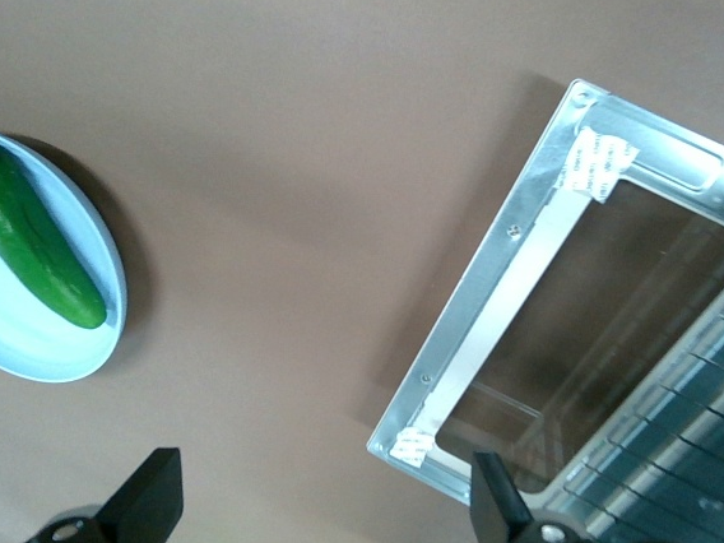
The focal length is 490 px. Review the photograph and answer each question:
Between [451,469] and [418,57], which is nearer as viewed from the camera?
[418,57]

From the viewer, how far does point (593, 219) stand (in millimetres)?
309

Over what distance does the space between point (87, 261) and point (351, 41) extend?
0.912 feet

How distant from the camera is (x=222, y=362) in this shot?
1.387ft

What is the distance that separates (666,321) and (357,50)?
0.873ft

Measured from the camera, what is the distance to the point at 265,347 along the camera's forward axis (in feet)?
1.331

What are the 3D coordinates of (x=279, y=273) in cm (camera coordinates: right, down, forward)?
(-6.2, 0.2, 37.5)

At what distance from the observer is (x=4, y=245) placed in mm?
373

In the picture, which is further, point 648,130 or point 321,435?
point 321,435

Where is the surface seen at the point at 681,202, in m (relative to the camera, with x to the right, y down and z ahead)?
(0.166, -0.036, 0.253)

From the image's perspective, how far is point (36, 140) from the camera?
1.243 feet

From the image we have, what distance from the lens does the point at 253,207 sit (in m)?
0.359

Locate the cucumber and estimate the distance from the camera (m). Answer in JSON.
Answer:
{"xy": [29, 237], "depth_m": 0.376}

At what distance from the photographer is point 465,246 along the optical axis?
334 mm

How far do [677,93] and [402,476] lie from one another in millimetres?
349

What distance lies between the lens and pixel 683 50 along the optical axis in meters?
0.264

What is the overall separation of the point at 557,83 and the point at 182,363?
365 millimetres

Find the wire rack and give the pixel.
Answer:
[705, 411]

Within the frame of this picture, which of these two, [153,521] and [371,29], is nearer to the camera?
[153,521]
